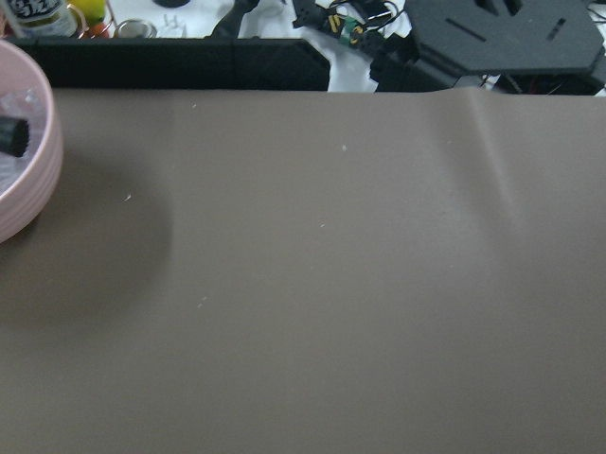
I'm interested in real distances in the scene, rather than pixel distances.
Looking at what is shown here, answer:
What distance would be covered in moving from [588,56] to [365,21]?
1.037 feet

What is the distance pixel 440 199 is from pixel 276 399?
0.25m

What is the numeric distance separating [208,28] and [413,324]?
20.18 inches

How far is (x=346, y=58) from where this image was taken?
65.4 cm

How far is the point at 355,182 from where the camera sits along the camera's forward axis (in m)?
0.44

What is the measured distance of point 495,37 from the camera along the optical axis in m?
0.53

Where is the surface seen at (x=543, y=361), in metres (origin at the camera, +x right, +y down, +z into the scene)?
(0.206, 0.114, 0.377)

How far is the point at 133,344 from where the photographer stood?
0.35m

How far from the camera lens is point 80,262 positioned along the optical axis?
37.4 centimetres

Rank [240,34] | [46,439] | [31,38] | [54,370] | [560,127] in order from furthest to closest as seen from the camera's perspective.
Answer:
[240,34], [560,127], [31,38], [54,370], [46,439]

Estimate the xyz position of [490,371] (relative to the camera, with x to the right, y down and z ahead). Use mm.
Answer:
(156, 119, 369)

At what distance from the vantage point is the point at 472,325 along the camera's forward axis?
0.39 m

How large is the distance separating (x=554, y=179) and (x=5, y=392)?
1.755 ft

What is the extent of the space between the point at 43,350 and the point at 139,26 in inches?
16.31

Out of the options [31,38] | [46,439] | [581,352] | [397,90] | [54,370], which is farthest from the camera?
[397,90]

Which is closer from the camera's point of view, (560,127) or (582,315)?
(582,315)

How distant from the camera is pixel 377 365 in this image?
0.36m

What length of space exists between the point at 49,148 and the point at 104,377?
177mm

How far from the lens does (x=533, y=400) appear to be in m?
0.36

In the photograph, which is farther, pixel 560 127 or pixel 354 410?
pixel 560 127

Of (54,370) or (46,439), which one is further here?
(54,370)

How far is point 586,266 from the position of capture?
16.63 inches

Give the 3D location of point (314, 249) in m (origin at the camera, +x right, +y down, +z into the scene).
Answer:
(0.010, 0.018, 0.401)
